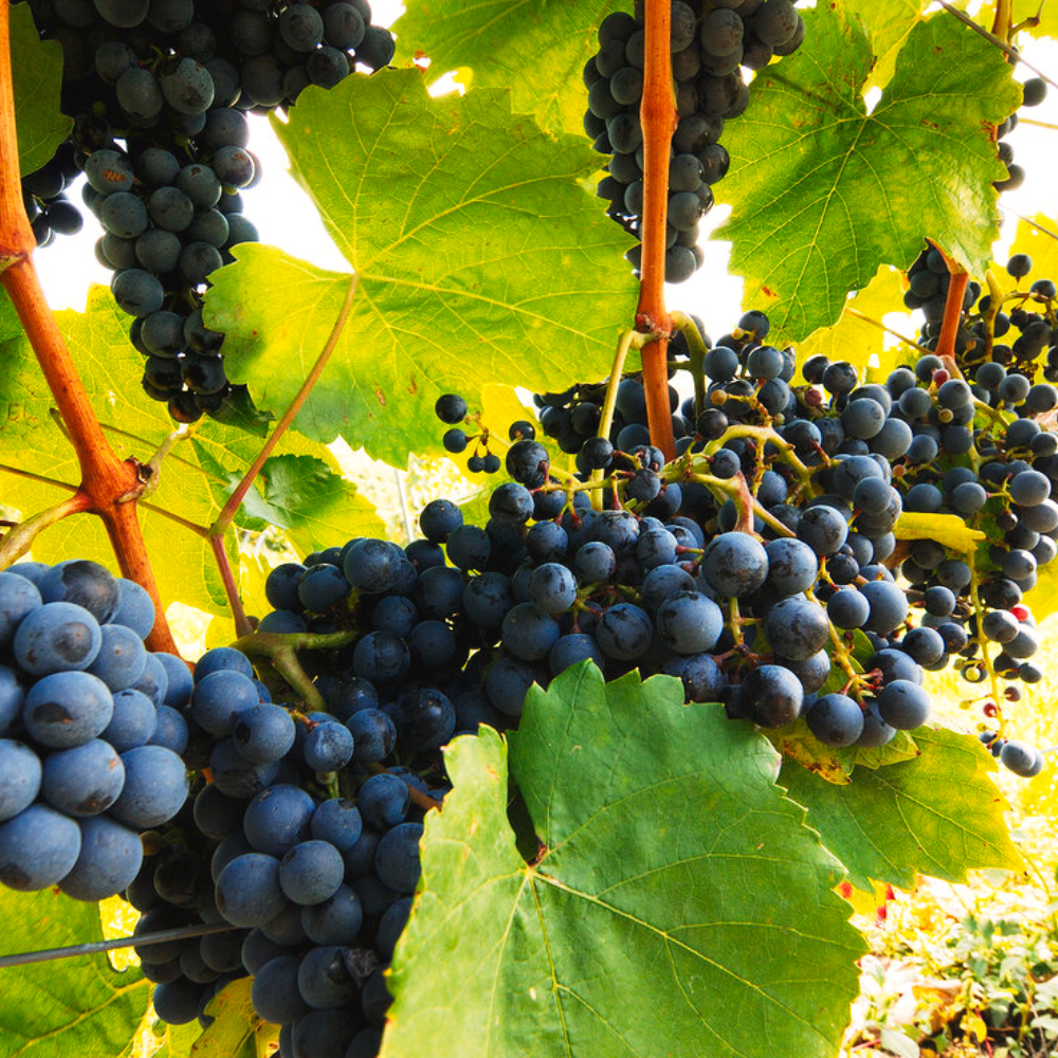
- What is the longest dimension of the grape stem located at <262, 457>? Reply in plain English.
- At full length, the grape stem located at <262, 457> measures close to 96 mm.
- Can you estimate how far the green grape leaf located at <425, 263> is from the grape stem located at <262, 457>? Reply in plain English.
- Measured point to point, the grape stem located at <262, 457> and the green grape leaf located at <425, 263> are 82 mm apart.
- I'd like to know the width of the green grape leaf located at <425, 263>. Reply in plain English.
- Side to side, the width of the green grape leaf located at <425, 263> is about 120 mm.
